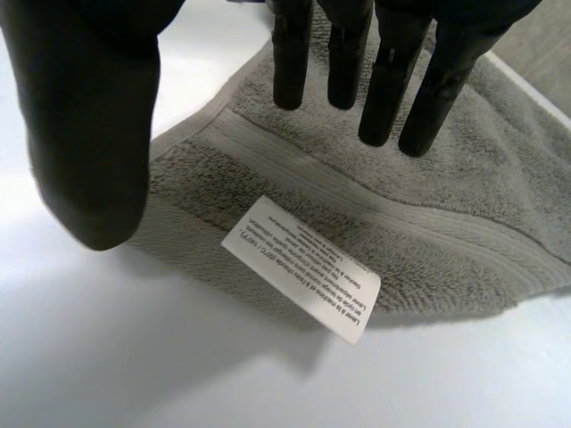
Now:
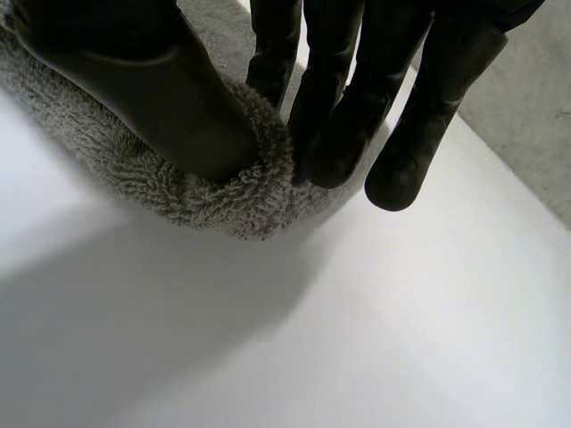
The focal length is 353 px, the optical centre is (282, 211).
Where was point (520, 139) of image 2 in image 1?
out of view
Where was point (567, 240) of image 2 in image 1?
out of view
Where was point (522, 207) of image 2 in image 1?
out of view
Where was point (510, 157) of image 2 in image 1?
out of view
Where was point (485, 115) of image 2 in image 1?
out of view
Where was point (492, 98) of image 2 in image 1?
out of view
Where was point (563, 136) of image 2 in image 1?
out of view
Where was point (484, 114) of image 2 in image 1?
out of view
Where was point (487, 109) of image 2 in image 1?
out of view
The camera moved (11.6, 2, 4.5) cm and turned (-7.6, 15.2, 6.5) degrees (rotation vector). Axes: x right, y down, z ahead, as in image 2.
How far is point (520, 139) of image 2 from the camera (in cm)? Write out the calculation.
Same point in image 1: out of view, so can't triangulate
Depth by eye: about 58.7 cm
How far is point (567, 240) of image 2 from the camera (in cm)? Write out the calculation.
Same point in image 1: out of view, so can't triangulate
Depth by eye: about 55.8 cm
